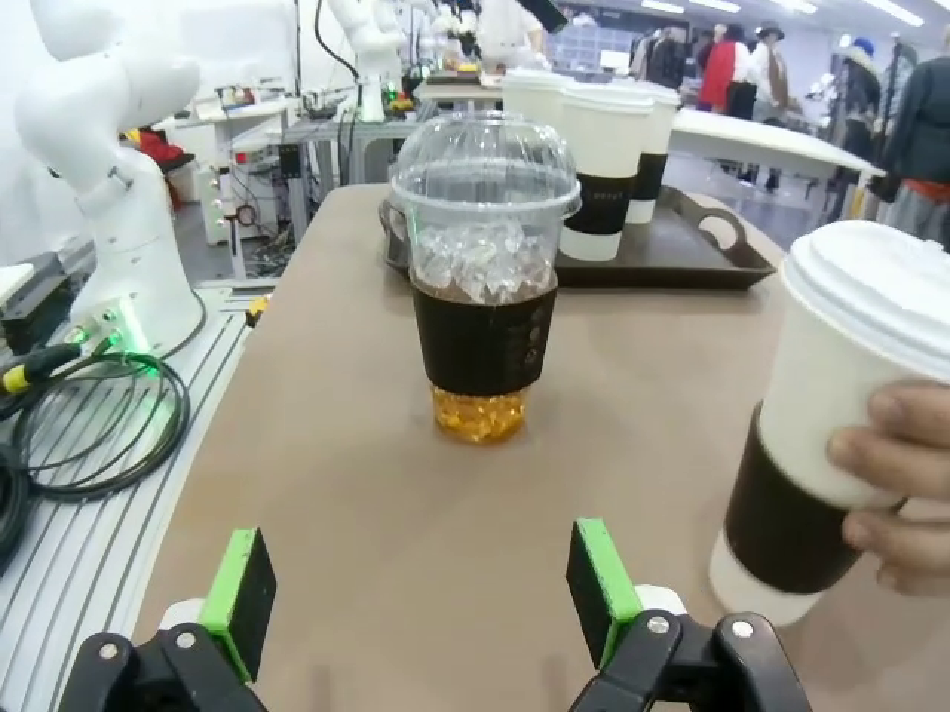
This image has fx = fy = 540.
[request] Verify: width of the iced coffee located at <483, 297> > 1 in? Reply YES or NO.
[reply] YES.
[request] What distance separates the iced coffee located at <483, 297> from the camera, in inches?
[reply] It's roughly 10 in from the lens.
